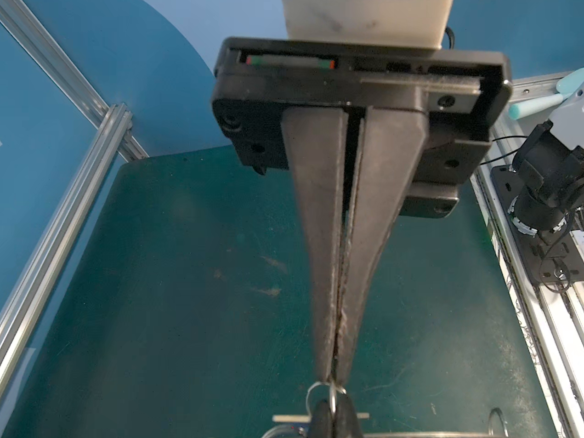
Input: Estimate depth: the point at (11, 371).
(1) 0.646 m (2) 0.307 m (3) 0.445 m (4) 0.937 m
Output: 3
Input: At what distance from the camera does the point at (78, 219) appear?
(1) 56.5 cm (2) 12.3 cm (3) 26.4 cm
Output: 1
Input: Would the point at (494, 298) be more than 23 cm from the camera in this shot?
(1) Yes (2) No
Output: 1
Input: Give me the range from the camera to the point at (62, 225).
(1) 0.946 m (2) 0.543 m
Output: 2
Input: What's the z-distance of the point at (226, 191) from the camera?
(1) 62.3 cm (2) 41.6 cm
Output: 1
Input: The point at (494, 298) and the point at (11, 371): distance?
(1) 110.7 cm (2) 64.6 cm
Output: 2
